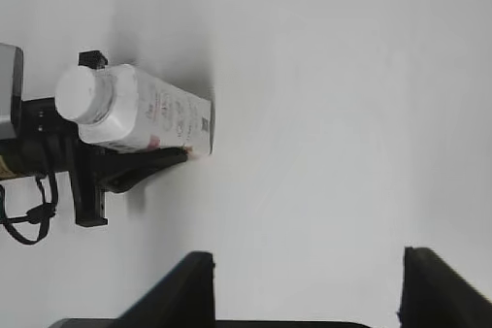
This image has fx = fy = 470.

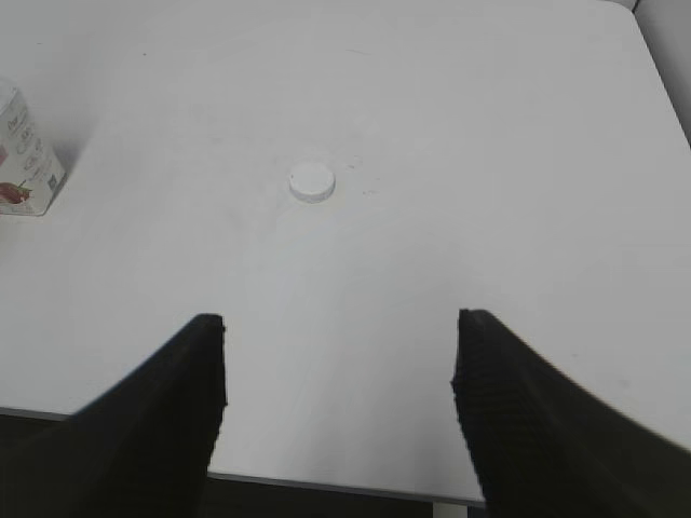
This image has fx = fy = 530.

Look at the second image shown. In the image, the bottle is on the left.
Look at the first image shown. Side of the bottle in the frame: left.
